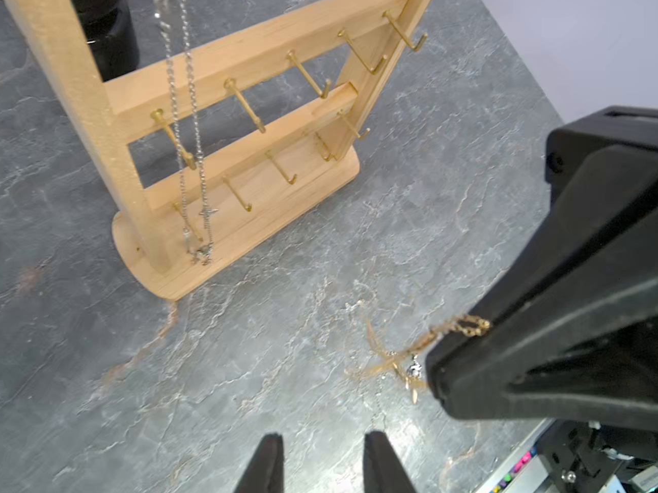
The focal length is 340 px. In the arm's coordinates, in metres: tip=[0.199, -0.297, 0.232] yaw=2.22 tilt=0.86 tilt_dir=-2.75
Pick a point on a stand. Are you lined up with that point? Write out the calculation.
Stand: pixel (248, 57)
Going straight down, the gripper lands at: (242, 413)
Error right in the image: about -0.026 m
Error up in the image: about 0.162 m
Image right, in the arm's axes = (cos(yaw), sin(yaw)) = (cos(2.22), sin(2.22)) = (-0.605, 0.797)
Image up, in the arm's axes = (-sin(yaw), cos(yaw)) = (-0.797, -0.605)
Move = error right * image right + error up * image up = -0.026 * (-0.605, 0.797) + 0.162 * (-0.797, -0.605) = (-0.113, -0.119) m
New position = tip + move = (0.199, -0.297) + (-0.113, -0.119) = (0.086, -0.416) m
Distance to move = sqrt((-0.113)^2 + (-0.119)^2) = 0.164 m
Lined up (within 0.02 m)? 0.164 >= 0.02, so no
